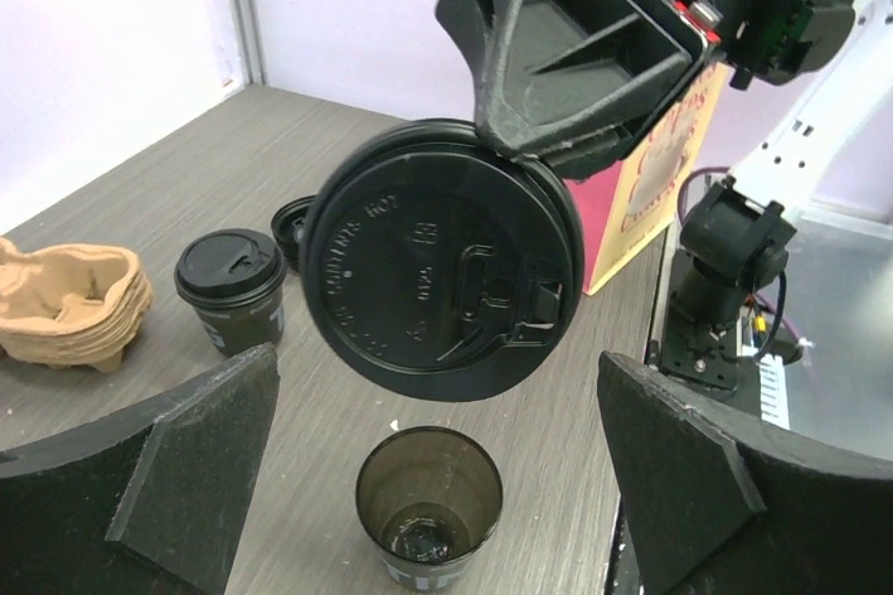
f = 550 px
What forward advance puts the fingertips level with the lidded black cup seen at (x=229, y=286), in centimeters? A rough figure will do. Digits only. 19
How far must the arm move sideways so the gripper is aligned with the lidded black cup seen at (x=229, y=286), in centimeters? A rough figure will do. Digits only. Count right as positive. -17
